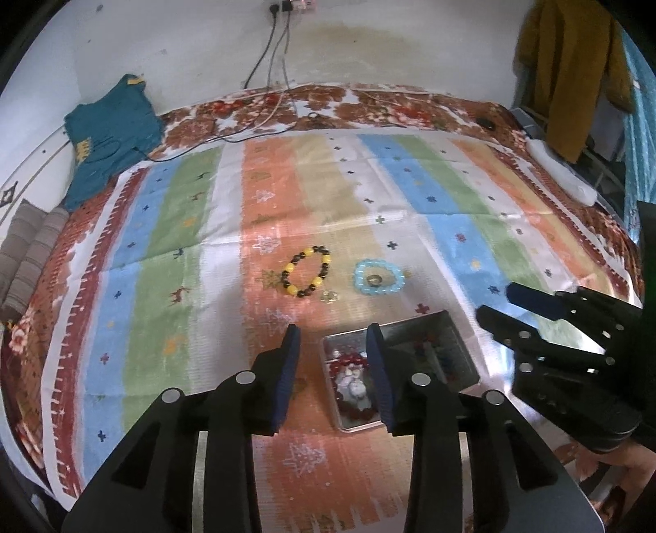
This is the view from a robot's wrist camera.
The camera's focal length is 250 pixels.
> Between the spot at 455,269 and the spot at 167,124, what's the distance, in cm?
The spot at 455,269 and the spot at 167,124 sit about 101.5 cm from each other.
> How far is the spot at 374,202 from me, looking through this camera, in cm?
From the viewpoint of this photo, the spot at 374,202 is 45.0 cm away.
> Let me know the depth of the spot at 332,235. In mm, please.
The range from the camera to the spot at 332,235 is 398 mm.
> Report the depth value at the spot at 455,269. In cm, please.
From the viewpoint of this photo, the spot at 455,269 is 36.8 cm away.
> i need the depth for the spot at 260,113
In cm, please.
Along the camera's viewing axis, the spot at 260,113 is 70.9 cm out.
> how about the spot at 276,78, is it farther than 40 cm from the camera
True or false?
True.
